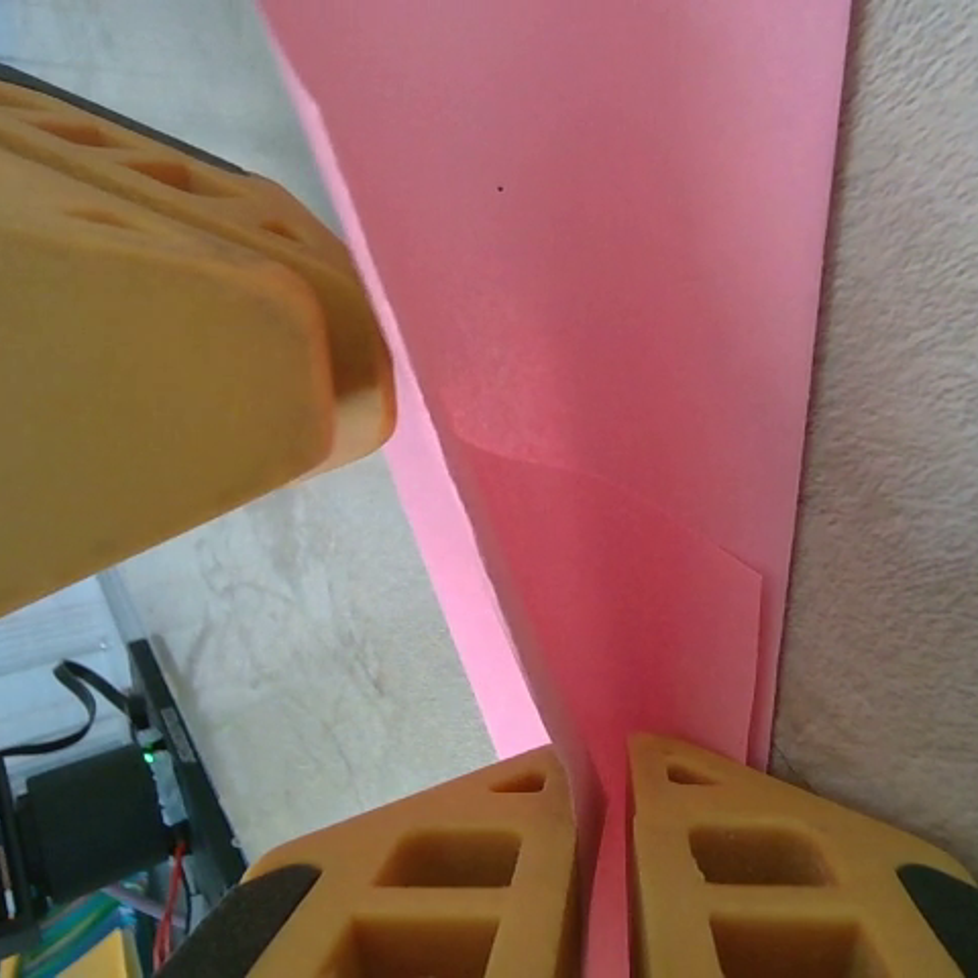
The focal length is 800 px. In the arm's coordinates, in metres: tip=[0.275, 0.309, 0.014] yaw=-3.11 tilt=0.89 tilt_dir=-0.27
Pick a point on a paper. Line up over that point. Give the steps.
Paper: pixel (579, 188)
Where the gripper would land: (610, 773)
Error right in the image ~ -0.011 m
Error up in the image ~ 0.066 m
Image right, in the arm's axes = (cos(yaw), sin(yaw)) = (cos(-3.11), sin(-3.11)) = (-1.000, -0.032)
Image up, in the arm's axes = (-sin(yaw), cos(yaw)) = (0.032, -1.000)
Move = error right * image right + error up * image up = -0.011 * (-1.000, -0.032) + 0.066 * (0.032, -1.000) = (0.013, -0.066) m
Target = tip + move = (0.275, 0.309) + (0.013, -0.066) = (0.288, 0.243) m
Length of the move = sqrt(0.013**2 + (-0.066)**2) = 0.067 m
Lined up before moving (within 0.02 m)? 0.067 >= 0.02, so no
